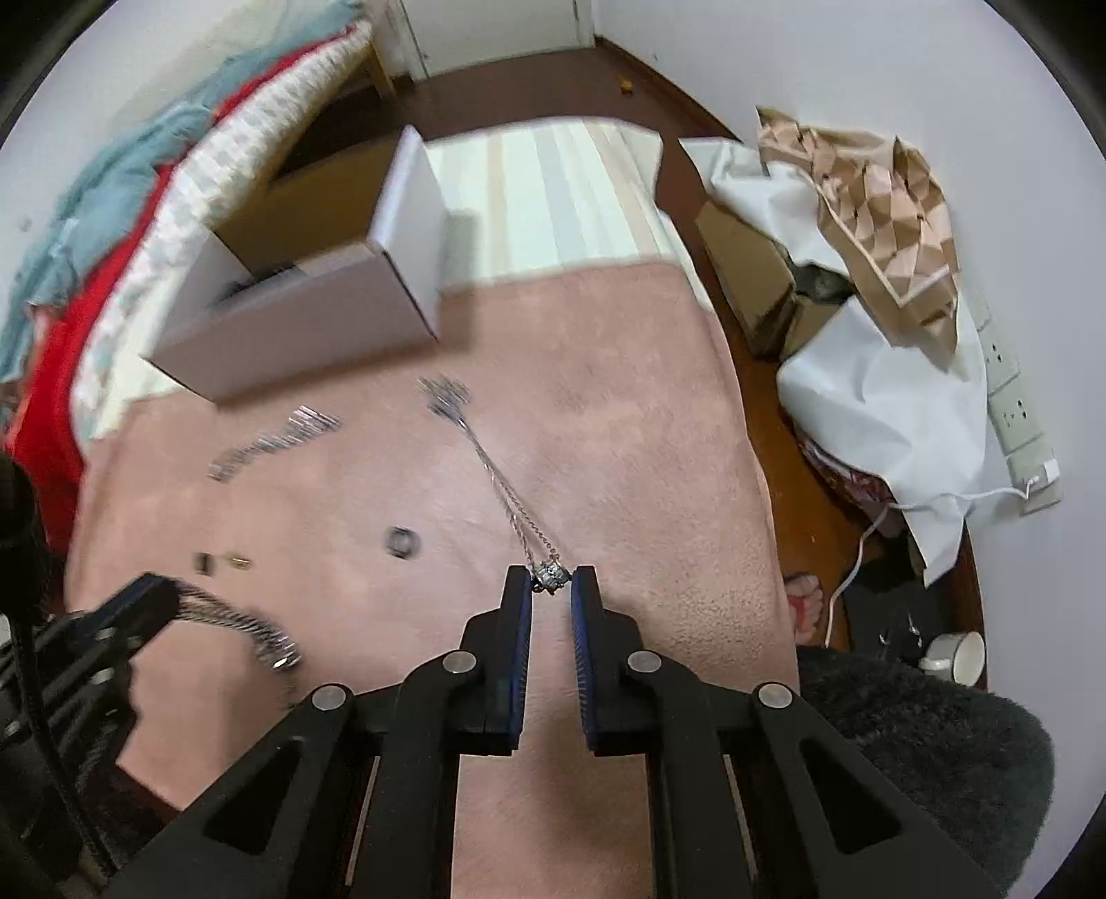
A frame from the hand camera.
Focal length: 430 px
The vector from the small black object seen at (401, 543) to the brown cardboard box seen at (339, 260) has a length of 0.128m.
